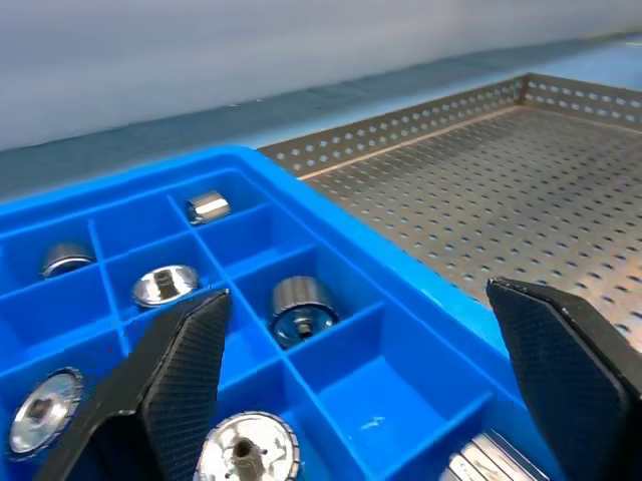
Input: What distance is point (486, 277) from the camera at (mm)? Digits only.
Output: 244
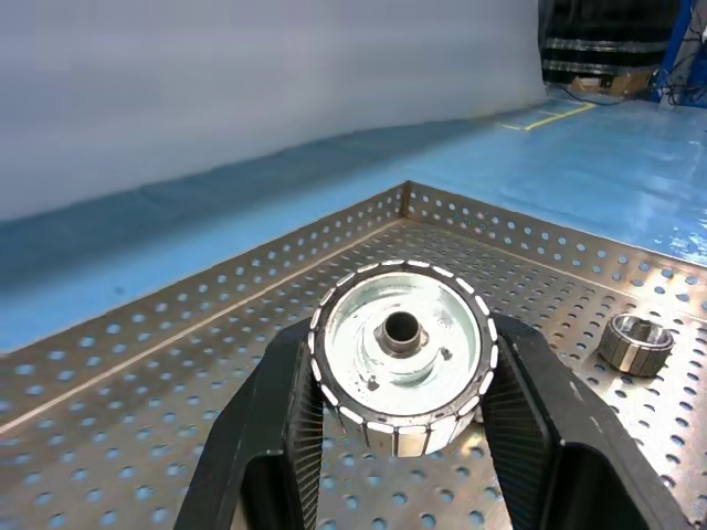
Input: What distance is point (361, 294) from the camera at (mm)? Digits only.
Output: 89
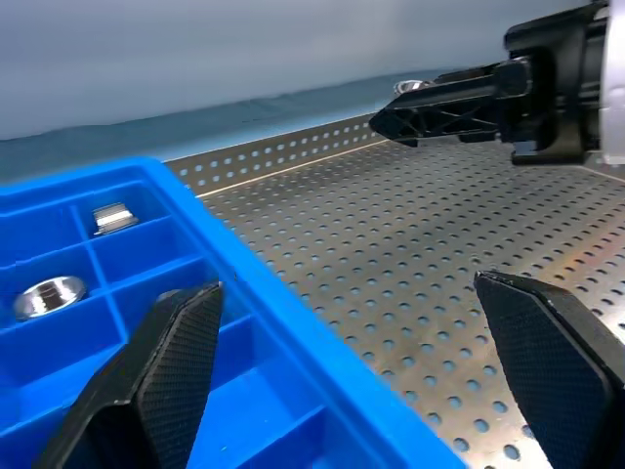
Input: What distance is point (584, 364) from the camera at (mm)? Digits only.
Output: 64
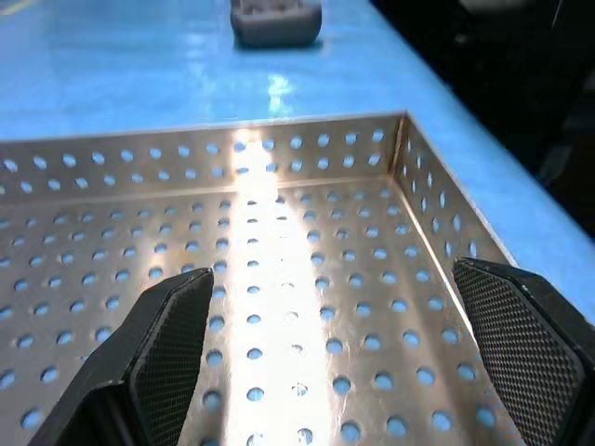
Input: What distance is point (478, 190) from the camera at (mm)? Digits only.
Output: 224
